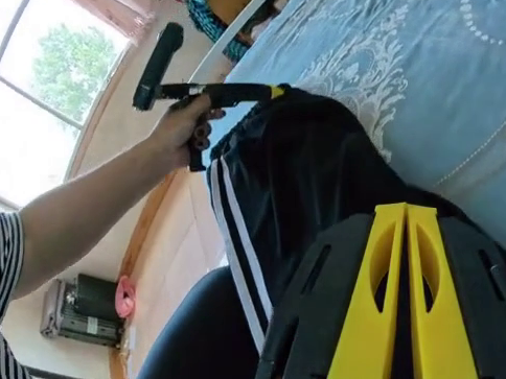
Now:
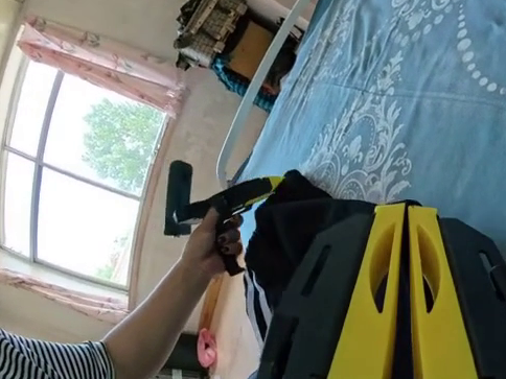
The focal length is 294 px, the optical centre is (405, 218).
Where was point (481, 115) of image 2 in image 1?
[473, 54]
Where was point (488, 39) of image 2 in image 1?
[486, 7]
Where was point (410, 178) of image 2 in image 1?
[405, 92]
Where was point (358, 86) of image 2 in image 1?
[359, 26]
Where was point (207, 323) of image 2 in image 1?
[129, 270]
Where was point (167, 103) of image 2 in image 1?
[133, 30]
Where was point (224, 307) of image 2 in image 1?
[149, 253]
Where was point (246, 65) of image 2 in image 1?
[223, 6]
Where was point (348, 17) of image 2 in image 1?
out of view
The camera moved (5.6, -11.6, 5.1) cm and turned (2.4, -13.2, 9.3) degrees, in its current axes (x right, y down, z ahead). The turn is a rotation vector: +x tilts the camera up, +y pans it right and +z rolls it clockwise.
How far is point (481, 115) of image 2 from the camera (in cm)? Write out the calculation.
In image 1: (473, 54)
Lens distortion: too large to triangulate
Depth ≈ 27.9 cm
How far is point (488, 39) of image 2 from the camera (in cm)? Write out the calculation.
In image 1: (486, 7)
Lens distortion: too large to triangulate
Depth ≈ 29.7 cm
